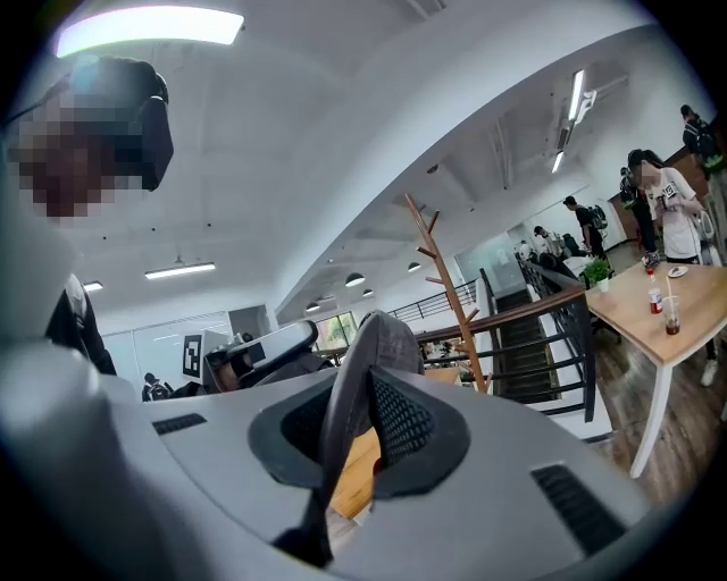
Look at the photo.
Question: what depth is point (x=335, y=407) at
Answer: From where the picture was taken, point (x=335, y=407) is about 0.078 m away.

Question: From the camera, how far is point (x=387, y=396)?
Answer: From where the picture was taken, point (x=387, y=396) is about 0.080 m away.

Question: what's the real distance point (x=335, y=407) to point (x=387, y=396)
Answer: The distance from point (x=335, y=407) to point (x=387, y=396) is 0.028 m.

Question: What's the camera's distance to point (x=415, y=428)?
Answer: The camera is separated from point (x=415, y=428) by 0.061 m.

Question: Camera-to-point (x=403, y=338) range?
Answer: The camera's distance to point (x=403, y=338) comes out to 0.128 m.

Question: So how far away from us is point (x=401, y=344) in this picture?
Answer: Point (x=401, y=344) sits 0.125 m from the camera.

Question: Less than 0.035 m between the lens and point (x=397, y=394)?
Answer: no

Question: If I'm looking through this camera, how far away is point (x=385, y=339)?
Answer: Point (x=385, y=339) lies at roughly 0.118 m from the camera.

